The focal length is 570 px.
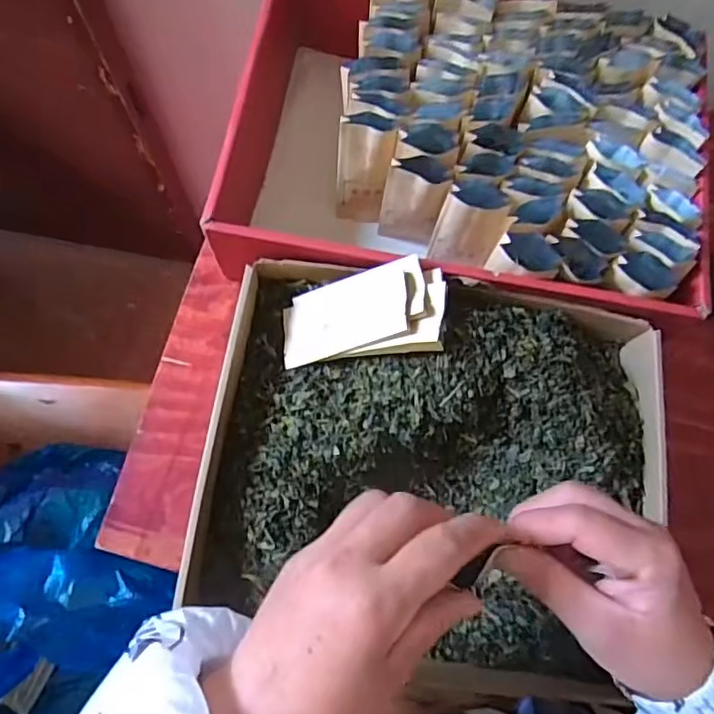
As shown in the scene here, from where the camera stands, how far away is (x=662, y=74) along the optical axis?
1.607 ft

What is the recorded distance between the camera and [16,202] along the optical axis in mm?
1038

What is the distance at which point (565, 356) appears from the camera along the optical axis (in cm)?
41.5

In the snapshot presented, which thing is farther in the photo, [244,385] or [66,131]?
[66,131]

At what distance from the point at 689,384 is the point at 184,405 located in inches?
17.78

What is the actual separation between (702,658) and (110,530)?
1.331 ft

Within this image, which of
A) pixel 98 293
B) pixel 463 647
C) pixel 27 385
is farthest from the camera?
pixel 98 293

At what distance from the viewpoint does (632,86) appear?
1.595 feet

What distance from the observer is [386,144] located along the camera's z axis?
457mm

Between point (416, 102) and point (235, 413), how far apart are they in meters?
0.291

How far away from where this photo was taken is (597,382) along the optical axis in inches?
17.09

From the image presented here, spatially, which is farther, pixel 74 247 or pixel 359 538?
pixel 74 247

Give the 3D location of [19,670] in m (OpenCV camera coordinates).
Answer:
(-0.255, 0.237, 0.429)

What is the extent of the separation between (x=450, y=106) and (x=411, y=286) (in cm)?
16.7

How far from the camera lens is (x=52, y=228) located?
1085 millimetres

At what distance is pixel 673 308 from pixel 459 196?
184 millimetres

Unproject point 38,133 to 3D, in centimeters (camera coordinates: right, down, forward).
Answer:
(-55.0, -38.5, 97.9)

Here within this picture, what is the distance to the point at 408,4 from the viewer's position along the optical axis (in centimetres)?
50.4

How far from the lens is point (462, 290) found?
16.85 inches

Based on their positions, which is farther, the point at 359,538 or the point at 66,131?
the point at 66,131

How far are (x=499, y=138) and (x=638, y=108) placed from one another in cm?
12.5

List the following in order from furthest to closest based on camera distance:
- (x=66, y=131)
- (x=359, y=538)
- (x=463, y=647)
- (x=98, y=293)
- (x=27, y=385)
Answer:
(x=98, y=293) > (x=66, y=131) > (x=27, y=385) > (x=463, y=647) > (x=359, y=538)

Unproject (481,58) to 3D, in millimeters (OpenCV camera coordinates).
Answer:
(106, -254, 483)
